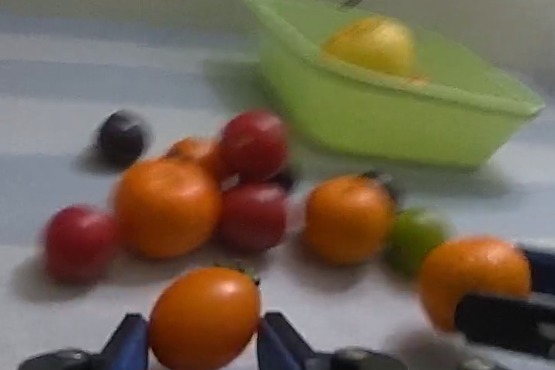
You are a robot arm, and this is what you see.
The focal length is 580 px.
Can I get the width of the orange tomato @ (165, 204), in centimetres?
~3.9 cm

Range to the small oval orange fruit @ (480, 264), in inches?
~7.0 in

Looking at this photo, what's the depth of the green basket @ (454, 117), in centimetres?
~30.1 cm

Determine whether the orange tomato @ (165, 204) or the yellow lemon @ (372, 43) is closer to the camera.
The orange tomato

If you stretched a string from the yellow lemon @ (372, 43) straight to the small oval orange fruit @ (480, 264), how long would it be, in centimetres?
~20.4 cm

